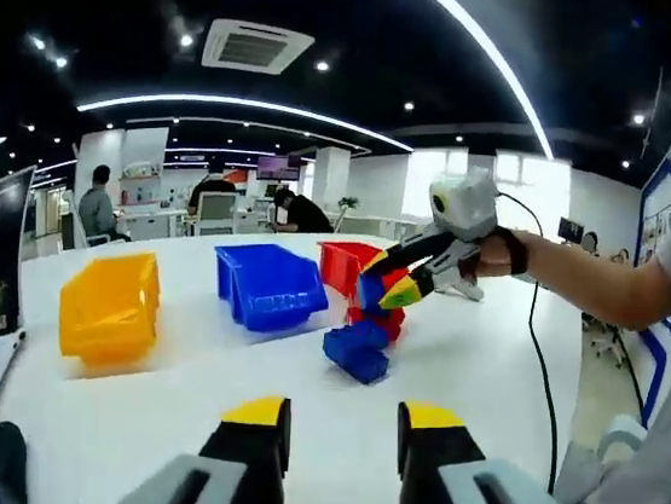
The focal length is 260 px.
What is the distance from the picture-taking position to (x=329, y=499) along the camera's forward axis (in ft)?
0.314

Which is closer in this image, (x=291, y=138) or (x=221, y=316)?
(x=221, y=316)

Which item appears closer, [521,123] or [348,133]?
[521,123]

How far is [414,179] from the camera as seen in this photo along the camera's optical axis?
5111mm

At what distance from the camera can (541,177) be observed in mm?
3163

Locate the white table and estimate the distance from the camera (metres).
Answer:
(173, 397), 0.157 metres

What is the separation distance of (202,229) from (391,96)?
3125 millimetres

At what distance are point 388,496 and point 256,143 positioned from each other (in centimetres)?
641.8

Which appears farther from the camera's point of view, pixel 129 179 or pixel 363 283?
pixel 129 179

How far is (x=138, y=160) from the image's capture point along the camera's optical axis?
110.34 inches

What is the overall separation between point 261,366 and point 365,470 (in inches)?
5.66

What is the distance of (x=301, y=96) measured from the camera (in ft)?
11.387

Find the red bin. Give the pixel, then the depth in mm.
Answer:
[342,264], 446 mm

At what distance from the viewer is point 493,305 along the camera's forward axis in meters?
0.474

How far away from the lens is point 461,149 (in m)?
4.359

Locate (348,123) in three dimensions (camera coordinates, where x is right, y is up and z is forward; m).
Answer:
(0.236, 2.351, 4.241)

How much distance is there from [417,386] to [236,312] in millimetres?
231

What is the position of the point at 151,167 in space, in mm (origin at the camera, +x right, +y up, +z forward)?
(-2712, 1370, 2940)

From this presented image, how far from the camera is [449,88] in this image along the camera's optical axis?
2609 mm
